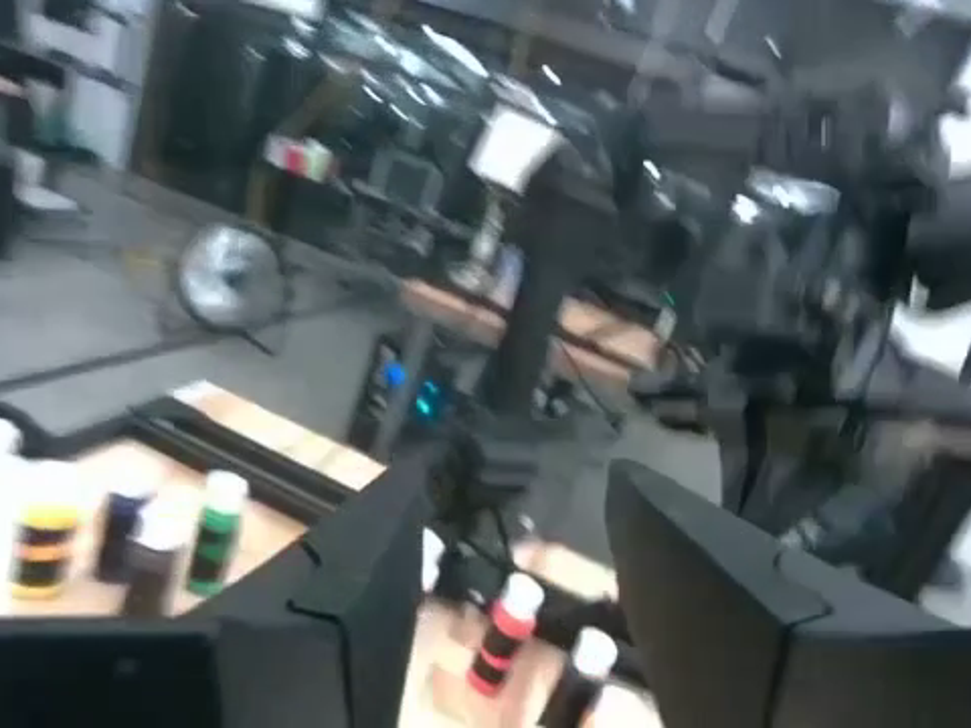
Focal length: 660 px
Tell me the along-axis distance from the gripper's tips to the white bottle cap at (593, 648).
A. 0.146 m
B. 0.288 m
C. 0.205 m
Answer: B
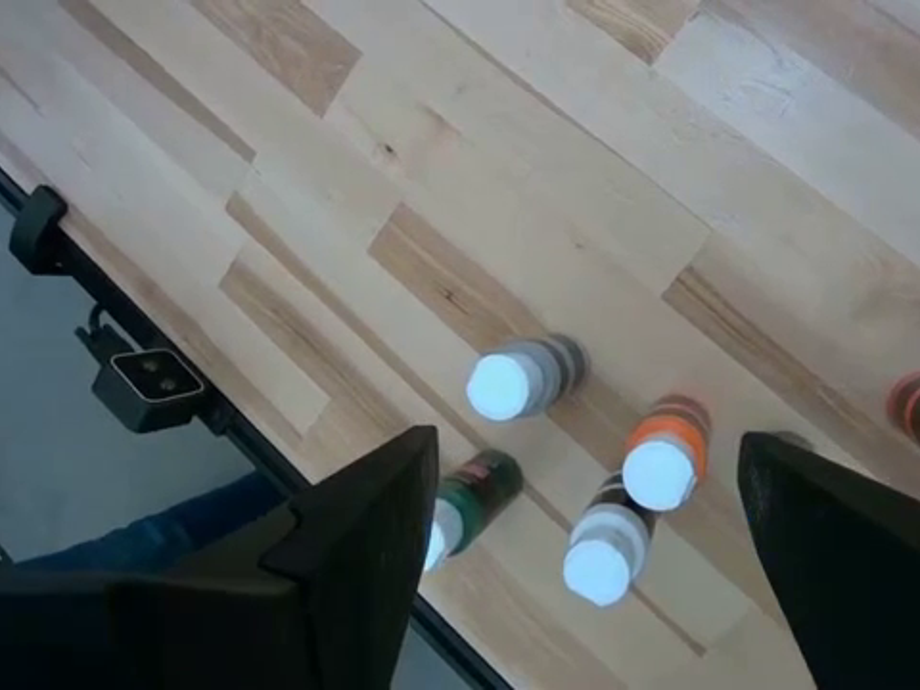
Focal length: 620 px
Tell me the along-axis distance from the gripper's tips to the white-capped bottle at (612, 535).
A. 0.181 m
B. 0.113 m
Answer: B
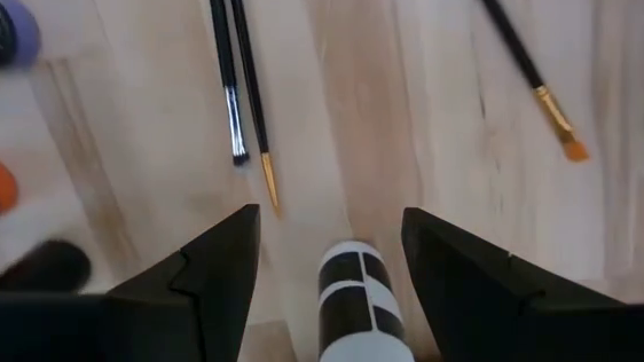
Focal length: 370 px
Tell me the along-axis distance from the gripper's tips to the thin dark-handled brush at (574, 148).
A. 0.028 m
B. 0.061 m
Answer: B
